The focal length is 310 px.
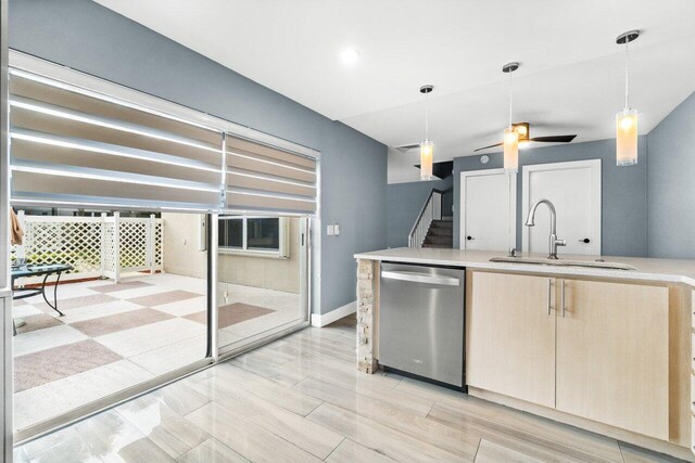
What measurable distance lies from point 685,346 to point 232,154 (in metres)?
3.18

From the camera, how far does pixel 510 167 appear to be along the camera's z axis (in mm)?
2367

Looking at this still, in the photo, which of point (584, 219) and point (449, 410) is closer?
point (449, 410)

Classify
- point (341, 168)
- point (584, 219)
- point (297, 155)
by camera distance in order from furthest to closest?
1. point (584, 219)
2. point (341, 168)
3. point (297, 155)

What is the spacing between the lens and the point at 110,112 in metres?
1.90

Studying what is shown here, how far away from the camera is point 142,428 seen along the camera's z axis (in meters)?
1.77

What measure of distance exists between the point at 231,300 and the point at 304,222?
6.89ft

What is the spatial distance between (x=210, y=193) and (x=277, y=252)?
2688 mm

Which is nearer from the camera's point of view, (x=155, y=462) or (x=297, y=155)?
(x=155, y=462)

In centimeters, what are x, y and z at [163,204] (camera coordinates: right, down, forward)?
(-130, -19, 215)

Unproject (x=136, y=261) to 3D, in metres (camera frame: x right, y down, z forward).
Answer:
(-4.58, 0.66, 6.62)

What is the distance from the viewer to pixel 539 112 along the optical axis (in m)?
3.53

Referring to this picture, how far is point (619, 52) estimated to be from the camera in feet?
7.51

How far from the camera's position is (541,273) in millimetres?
1885

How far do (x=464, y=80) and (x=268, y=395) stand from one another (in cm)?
304

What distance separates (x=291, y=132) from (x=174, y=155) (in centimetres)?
132

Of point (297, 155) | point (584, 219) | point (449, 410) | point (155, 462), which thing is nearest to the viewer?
point (155, 462)

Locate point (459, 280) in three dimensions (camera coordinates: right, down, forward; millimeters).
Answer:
(779, 339, 2115)

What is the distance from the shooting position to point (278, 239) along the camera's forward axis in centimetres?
505

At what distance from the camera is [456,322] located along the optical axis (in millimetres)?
2137

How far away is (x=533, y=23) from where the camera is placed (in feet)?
6.53

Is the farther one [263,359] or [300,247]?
[300,247]

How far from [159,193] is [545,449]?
2.82 meters
